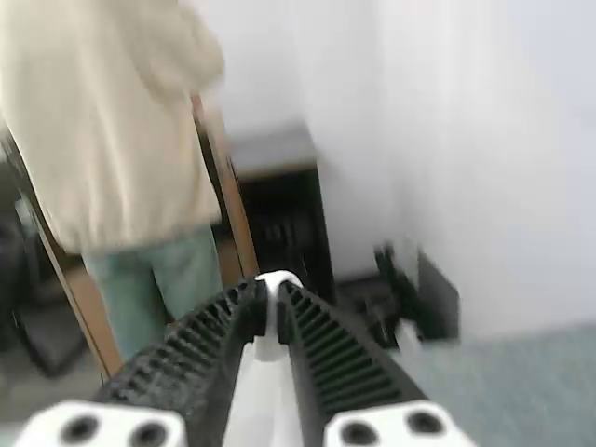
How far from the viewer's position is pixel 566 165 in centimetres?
66.0

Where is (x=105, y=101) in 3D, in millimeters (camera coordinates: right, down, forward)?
(-325, -202, 738)

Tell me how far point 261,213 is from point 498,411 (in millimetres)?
1209

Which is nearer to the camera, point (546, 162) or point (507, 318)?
point (546, 162)

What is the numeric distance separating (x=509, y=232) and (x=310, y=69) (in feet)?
3.003

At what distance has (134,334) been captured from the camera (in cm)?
102.5

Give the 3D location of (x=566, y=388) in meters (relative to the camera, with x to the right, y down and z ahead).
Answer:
(0.294, 0.183, 0.454)

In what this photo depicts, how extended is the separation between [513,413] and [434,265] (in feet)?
2.731

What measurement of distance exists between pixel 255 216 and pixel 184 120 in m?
0.789

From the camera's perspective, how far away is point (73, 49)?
700 mm

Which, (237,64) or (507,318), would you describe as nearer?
(507,318)

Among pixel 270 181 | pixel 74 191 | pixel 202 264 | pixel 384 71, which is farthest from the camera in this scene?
pixel 270 181

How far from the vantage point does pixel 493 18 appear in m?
0.764

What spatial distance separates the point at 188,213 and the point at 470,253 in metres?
0.670

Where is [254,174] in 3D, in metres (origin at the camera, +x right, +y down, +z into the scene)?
(-0.124, -0.142, 1.377)

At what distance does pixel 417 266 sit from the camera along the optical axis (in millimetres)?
1388

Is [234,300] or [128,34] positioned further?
[128,34]

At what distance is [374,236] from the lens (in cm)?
172.3

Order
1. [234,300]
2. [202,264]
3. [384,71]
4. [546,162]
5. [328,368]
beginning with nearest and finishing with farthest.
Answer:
[328,368] → [234,300] → [546,162] → [202,264] → [384,71]

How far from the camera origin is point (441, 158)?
108.3 cm

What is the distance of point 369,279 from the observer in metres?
1.716

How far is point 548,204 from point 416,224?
63.2cm

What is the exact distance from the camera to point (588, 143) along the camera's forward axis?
1.998 feet
